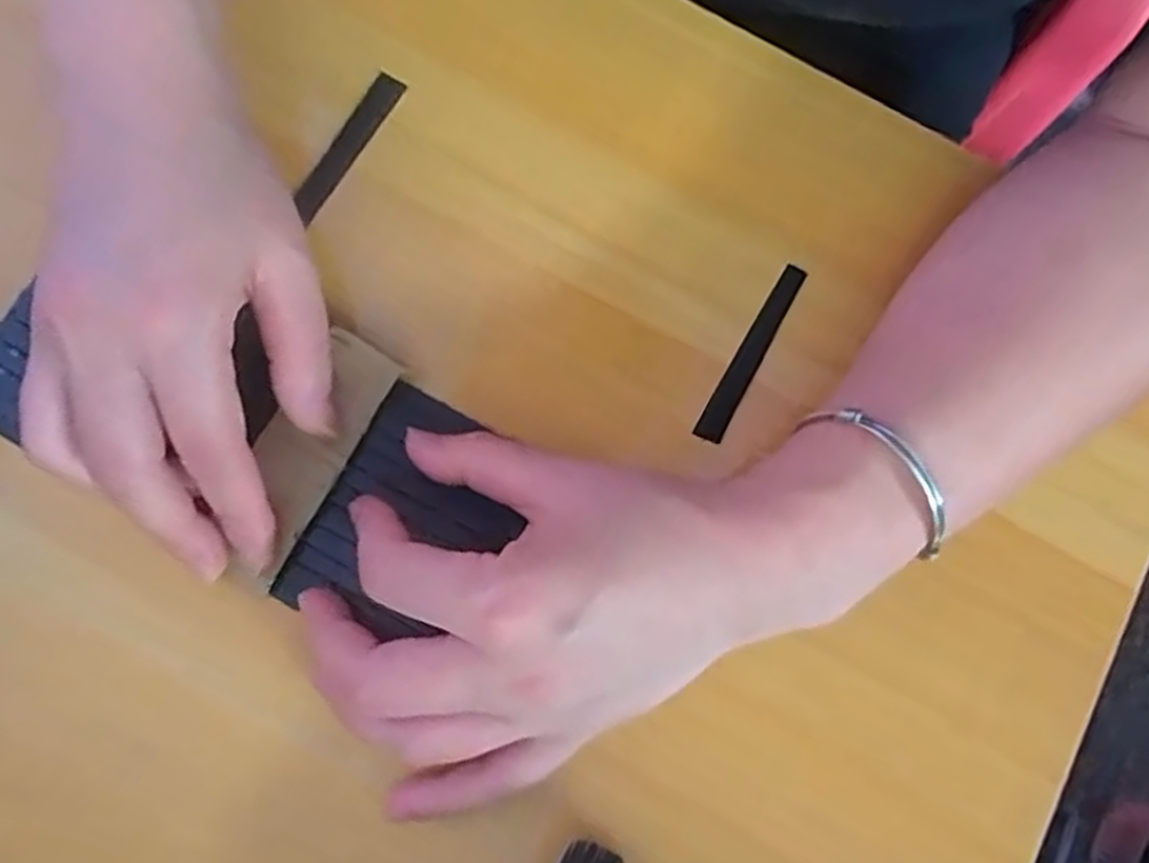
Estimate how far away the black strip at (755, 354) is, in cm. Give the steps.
Opposite edges: (794, 265), (704, 439)
Actual span: about 6.9 cm
Span in pixels = sqrt((794 - 704)^2 + (439 - 265)^2) = 196 px
Focal length: about 810 px
Distance from the camera = focal length * actual span / span in pixels = 810 * 6.9 / 196 = 28.5 cm
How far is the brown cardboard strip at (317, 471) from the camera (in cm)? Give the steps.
Opposite edges: (371, 344), (228, 575)
Actual span: about 8.5 cm
Span in pixels = sqrt((371 - 228)^2 + (575 - 344)^2) = 272 px
Distance from the camera = focal length * actual span / span in pixels = 810 * 8.5 / 272 = 25.3 cm
